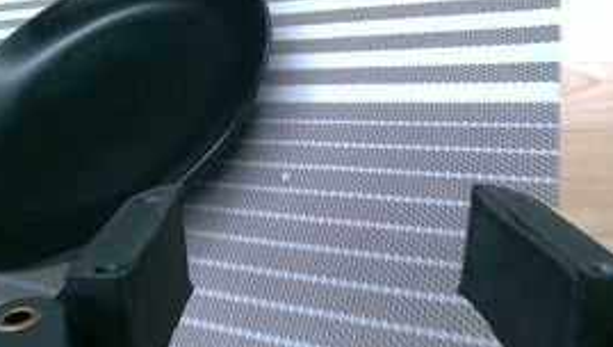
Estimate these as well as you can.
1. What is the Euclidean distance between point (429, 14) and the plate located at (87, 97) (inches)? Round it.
8 inches
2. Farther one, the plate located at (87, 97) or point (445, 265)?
The plate located at (87, 97)
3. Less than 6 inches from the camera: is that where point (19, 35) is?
Nope
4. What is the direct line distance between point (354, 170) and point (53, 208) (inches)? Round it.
6 inches
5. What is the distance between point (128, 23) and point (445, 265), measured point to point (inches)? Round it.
10 inches
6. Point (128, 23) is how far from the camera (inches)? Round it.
13 inches
